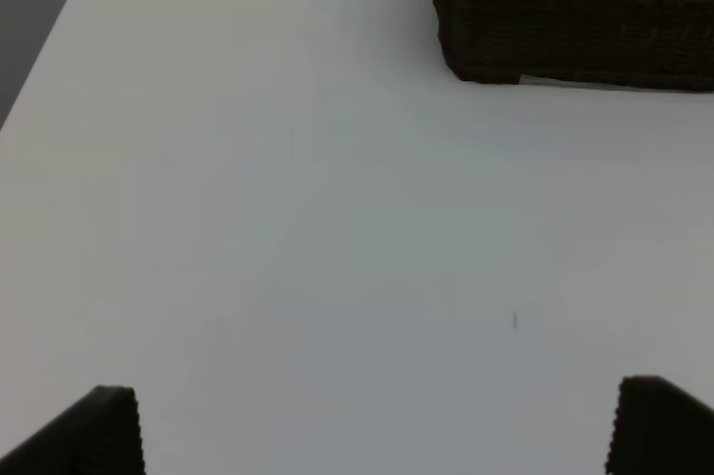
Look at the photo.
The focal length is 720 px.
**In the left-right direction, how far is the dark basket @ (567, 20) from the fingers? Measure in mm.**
134 mm to the right

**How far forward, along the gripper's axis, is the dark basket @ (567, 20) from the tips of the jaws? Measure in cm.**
38.0 cm

